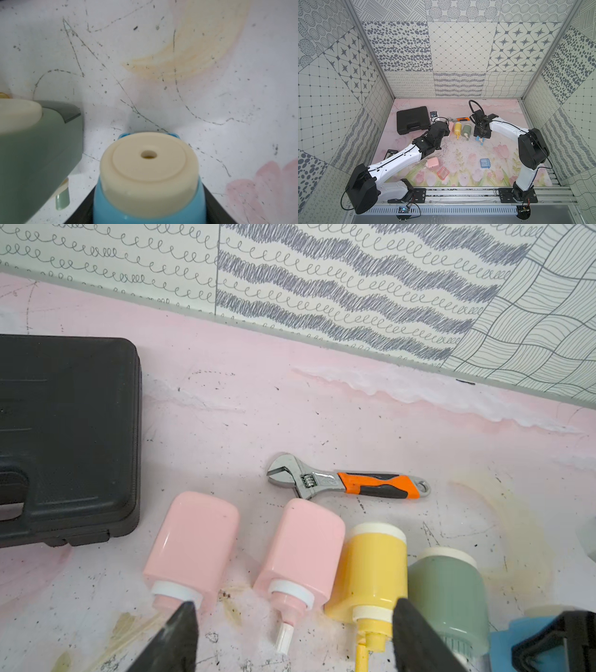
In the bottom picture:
what depth is the spot at pixel (x=290, y=602) at
(Unit: inches) Digits only. 9.2
what depth is the spot at pixel (x=543, y=306) at
(Unit: inches) Digits only. 19.5
what depth is the spot at pixel (x=201, y=628) at
(Unit: inches) Digits only. 10.7
what depth is the orange-handled wrench at (x=343, y=480) at
(Unit: inches) Digits only. 14.6
what depth is the spot at pixel (x=336, y=231) at
(Unit: inches) Digits only. 16.4
what depth is the spot at pixel (x=86, y=427) at
(Unit: inches) Digits only. 10.5
